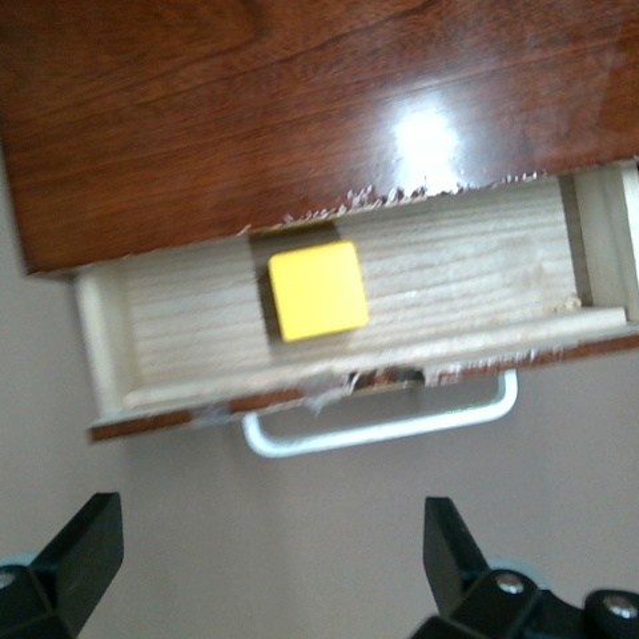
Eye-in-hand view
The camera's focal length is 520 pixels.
Q: Of the right or left border of the picture, which does the drawer seen at (529,272) sit nearer to?
A: right
Q: Where would you grab the drawer seen at (529,272), its right or left side, to pull it in toward the middle of the image?
A: left
Q: In a coordinate system for this image where y increases upward, would the yellow block seen at (316,280) get a higher y value than the handle seen at (269,446)?
A: yes
